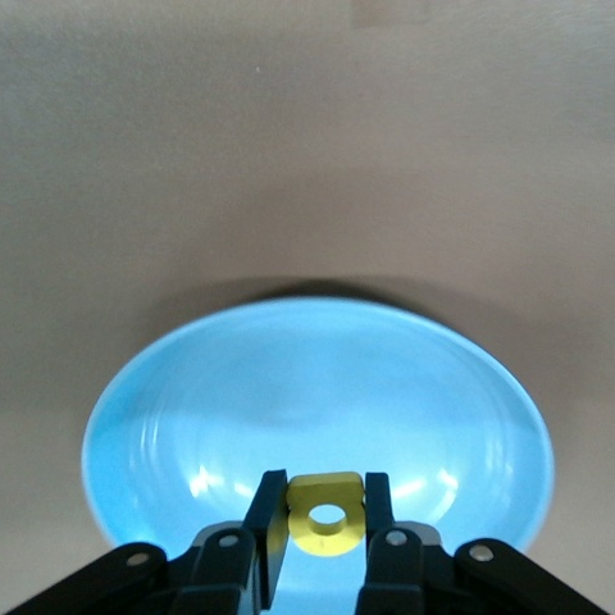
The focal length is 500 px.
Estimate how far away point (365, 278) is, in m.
0.19
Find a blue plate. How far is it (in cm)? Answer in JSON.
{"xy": [304, 385], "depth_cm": 21.0}
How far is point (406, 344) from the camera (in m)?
0.20
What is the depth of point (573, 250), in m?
0.19
